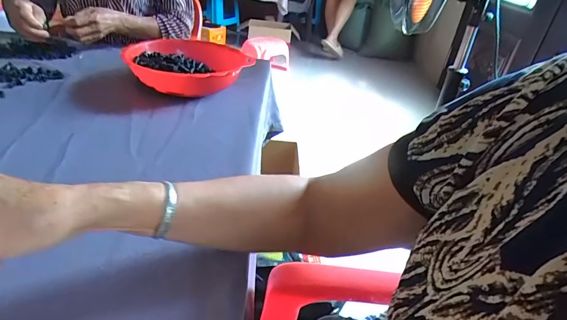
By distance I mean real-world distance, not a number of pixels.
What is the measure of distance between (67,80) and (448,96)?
103.1cm

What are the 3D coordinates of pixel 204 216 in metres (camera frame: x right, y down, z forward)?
(-0.073, 0.052, 0.323)

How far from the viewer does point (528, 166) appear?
199 mm

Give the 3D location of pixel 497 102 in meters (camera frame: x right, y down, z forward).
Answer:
(0.140, -0.037, 0.228)

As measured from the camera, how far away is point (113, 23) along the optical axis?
2.804 ft

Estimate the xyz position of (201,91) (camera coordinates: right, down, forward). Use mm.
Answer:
(-156, -132, 671)

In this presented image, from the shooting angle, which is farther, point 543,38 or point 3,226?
point 543,38

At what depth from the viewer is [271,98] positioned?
0.989m

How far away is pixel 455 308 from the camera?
8.02 inches

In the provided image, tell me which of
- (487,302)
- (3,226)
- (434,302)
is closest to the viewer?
(487,302)

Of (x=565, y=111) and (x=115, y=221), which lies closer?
(x=565, y=111)

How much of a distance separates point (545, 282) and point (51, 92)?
0.776 m

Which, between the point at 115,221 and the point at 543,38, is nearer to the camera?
the point at 115,221

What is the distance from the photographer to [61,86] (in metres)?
0.691

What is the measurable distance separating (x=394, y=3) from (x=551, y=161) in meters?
0.973

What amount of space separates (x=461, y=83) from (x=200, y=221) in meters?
1.001

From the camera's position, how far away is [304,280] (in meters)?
0.410

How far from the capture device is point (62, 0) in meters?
0.917

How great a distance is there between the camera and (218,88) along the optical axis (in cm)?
68.8

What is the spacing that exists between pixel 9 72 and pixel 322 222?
2.378 ft

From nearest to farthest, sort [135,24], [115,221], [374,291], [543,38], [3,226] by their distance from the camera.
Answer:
1. [3,226]
2. [115,221]
3. [374,291]
4. [135,24]
5. [543,38]

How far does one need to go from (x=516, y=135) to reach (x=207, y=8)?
111.35 inches

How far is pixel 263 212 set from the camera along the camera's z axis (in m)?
0.347
